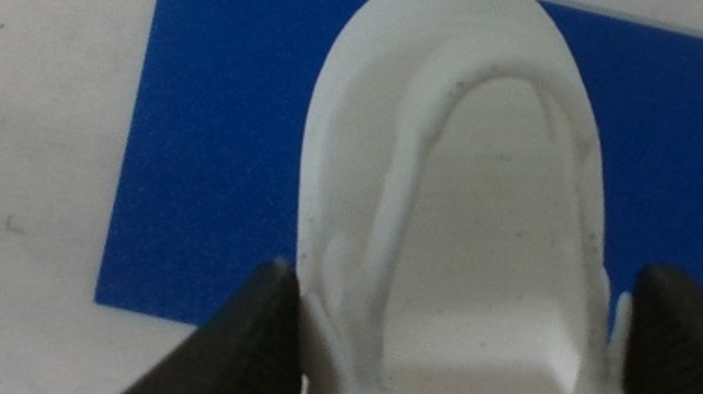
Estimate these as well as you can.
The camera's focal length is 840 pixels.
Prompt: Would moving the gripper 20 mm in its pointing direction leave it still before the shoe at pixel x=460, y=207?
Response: Yep.

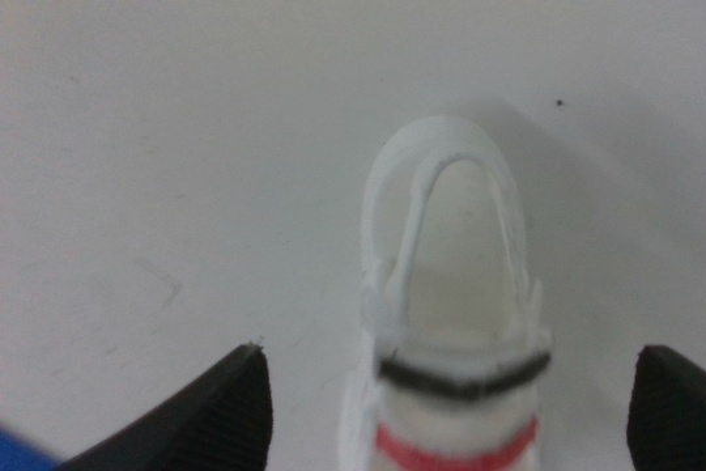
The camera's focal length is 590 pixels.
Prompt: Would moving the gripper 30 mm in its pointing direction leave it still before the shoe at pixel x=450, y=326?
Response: Yep.

